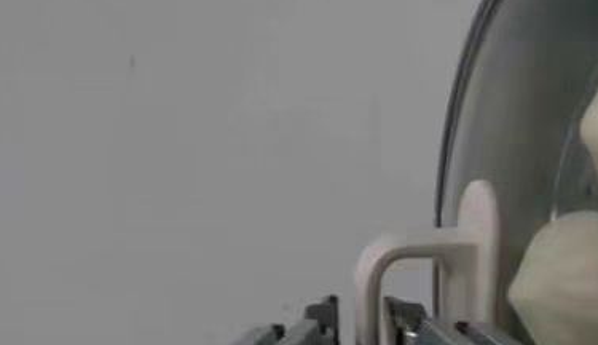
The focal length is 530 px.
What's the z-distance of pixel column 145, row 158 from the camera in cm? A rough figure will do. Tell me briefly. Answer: Looks like 58 cm.
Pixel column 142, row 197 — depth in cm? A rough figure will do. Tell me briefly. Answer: 58 cm.
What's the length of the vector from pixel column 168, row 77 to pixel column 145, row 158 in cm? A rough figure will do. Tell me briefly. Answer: Straight line: 9 cm.
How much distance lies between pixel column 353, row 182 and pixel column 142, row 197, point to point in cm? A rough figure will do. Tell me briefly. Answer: Best guess: 23 cm.
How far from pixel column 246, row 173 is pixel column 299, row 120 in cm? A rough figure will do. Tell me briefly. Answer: About 8 cm.
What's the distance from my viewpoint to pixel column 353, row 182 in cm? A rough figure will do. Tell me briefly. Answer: About 56 cm.
